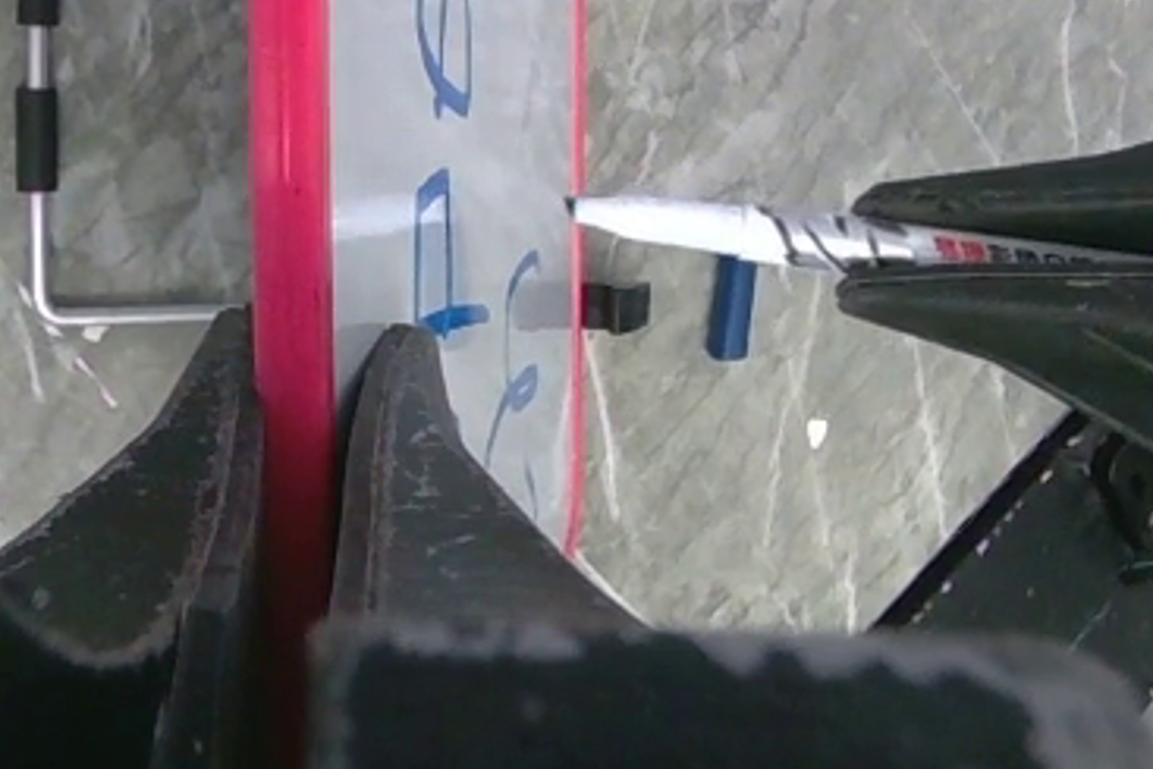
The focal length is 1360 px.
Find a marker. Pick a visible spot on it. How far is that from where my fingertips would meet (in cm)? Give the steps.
Where the fingertips would meet: at (333, 350), depth ≈ 14.9 cm
Marker: at (830, 243), depth ≈ 22.8 cm
Ahead = object depth - fingertip depth = 22.8 - 14.9 = 7.9 cm
Right of the fingertips ≈ 8.0 cm
Down from the fingertips ≈ -0.9 cm
Total distance = √(ahead² + right² + down²) = √(7.9² + 8.0² + (-0.9)²) = 11.3 cm
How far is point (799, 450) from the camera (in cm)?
44.9
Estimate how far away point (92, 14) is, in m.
0.344
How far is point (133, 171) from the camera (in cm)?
35.1
